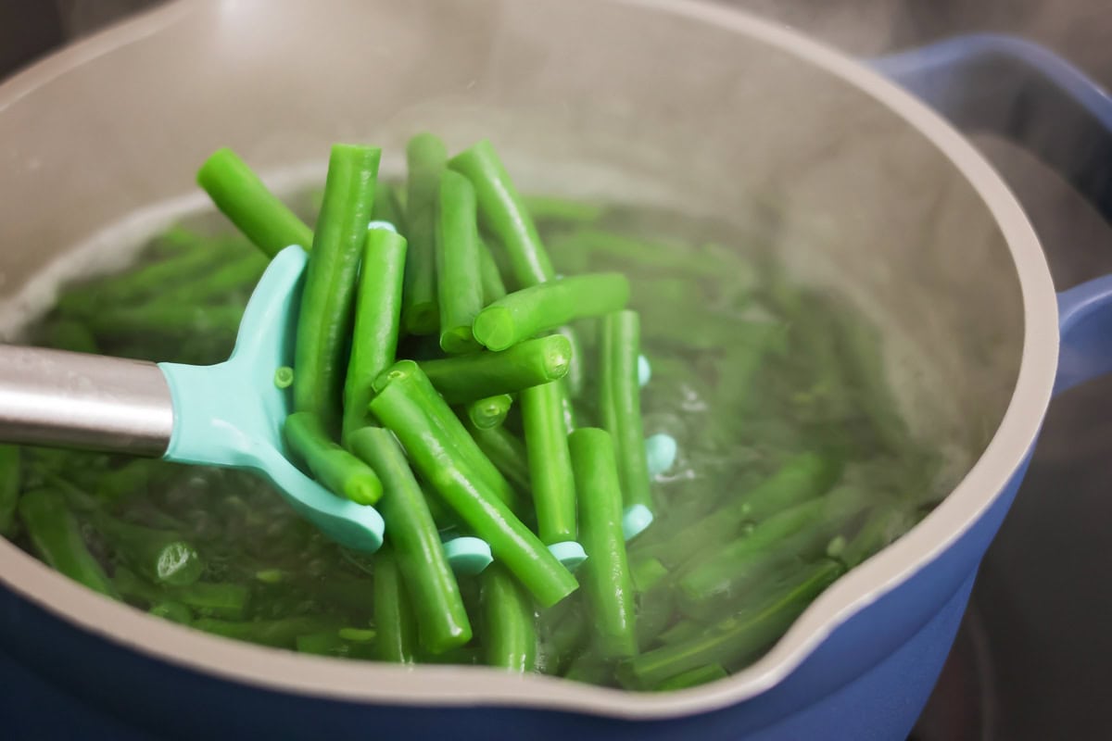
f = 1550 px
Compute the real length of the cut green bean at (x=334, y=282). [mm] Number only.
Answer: 69
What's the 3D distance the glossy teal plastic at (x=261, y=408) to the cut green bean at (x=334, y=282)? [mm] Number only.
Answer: 36
